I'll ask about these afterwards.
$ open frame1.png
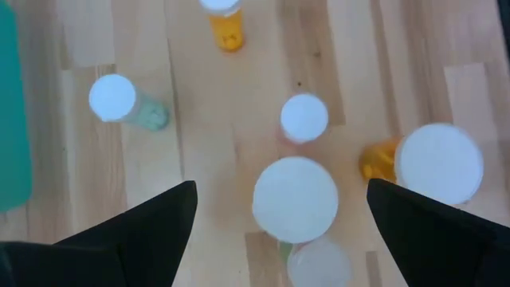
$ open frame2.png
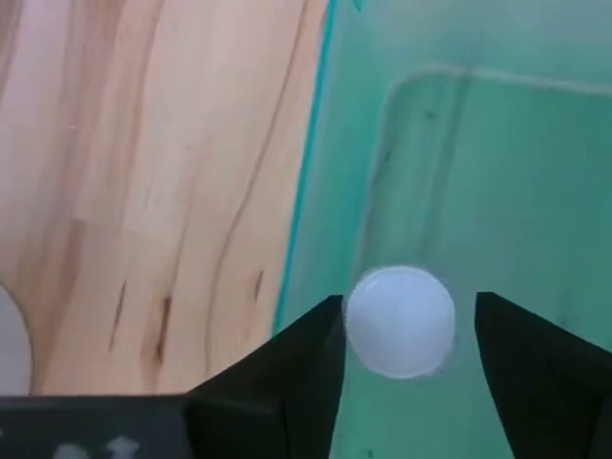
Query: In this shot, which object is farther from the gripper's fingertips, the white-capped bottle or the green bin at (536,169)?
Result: The green bin.
